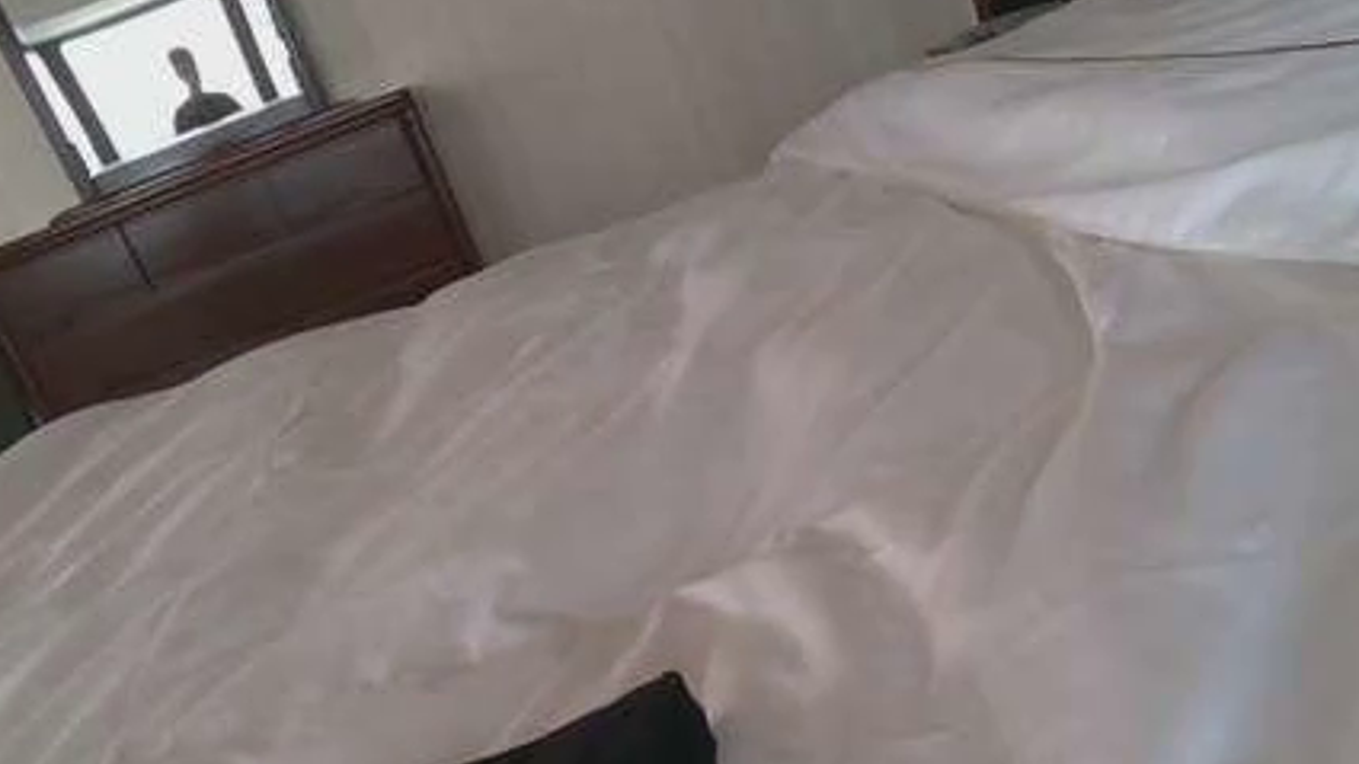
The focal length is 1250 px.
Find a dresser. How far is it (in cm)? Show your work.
Pixel: (318, 222)
Opposite edges: (1, 348), (443, 179)
Span in the image = √((443 − 1)² + (348 − 179)²) = 473 px
True span ≈ 112.5 cm
Depth = focal length × true span / span in the image = 1250 × 112.5 / 473 = 297.3 cm
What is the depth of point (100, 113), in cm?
321.9
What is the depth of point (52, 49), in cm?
315.0
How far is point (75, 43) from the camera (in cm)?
315.4
